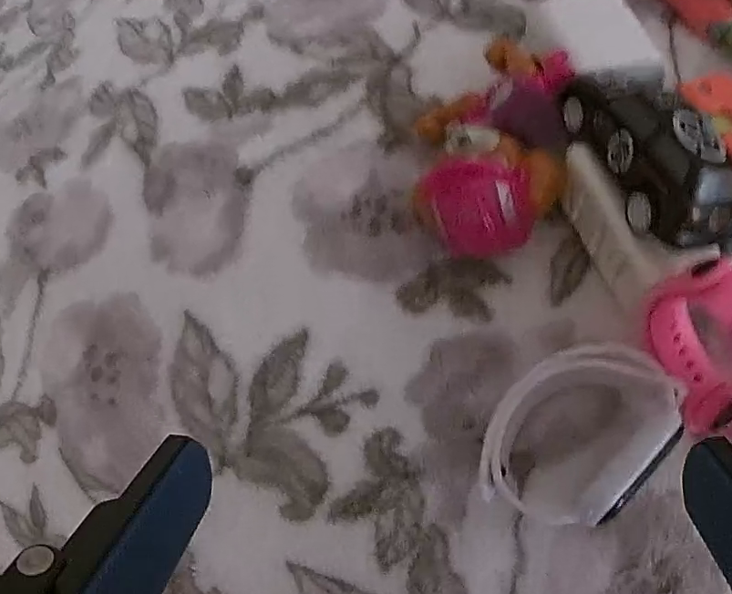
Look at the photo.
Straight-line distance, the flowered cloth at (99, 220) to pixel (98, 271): 2.4 cm.
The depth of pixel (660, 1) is 20.4 cm.
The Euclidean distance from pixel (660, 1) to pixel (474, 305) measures 17.0 cm.
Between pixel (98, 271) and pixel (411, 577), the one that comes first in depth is pixel (411, 577).
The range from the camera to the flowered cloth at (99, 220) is 22.4 cm.
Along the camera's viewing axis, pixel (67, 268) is 22.1 cm out.
